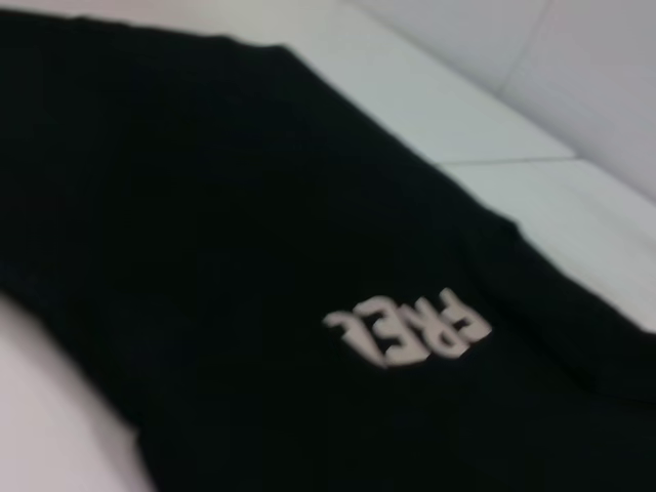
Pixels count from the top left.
Question: what is distance of the spot at (x=477, y=163) to the camera
Use a full sentence.
Answer: The distance between the camera and the spot at (x=477, y=163) comes out to 76.7 cm.

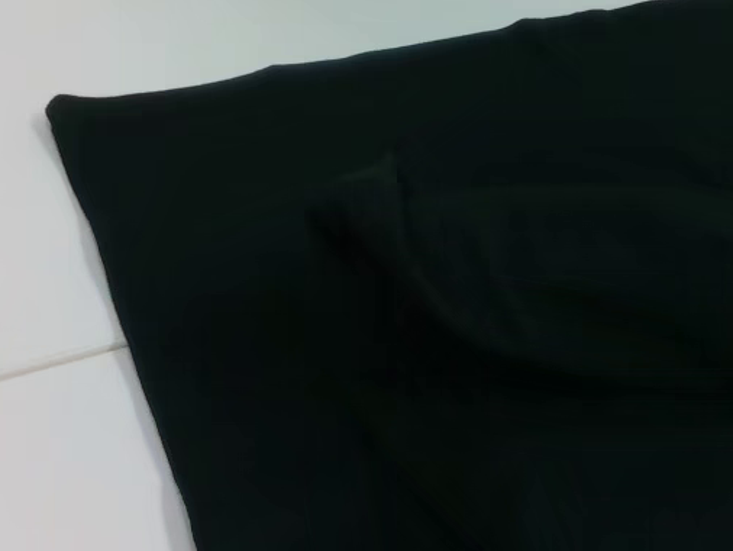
Question: what is distance of the spot at (x=677, y=432) to the camera
Use a full sentence.
Answer: The distance between the camera and the spot at (x=677, y=432) comes out to 29.1 cm.

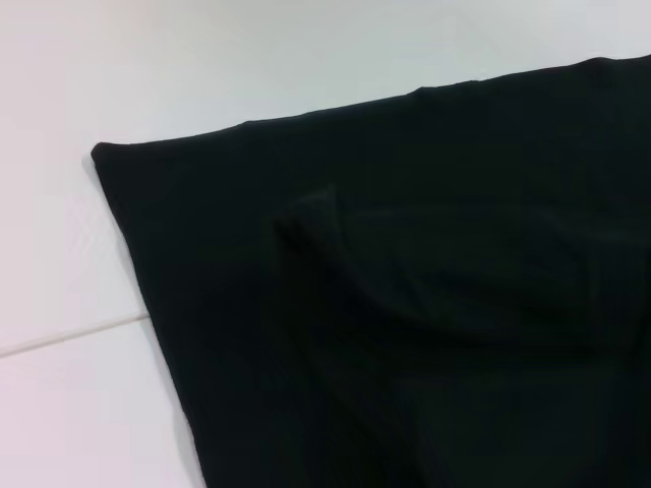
Question: what is distance of the spot at (x=343, y=402) to the camera
Use a full sentence.
Answer: The distance between the camera and the spot at (x=343, y=402) comes out to 28.2 cm.

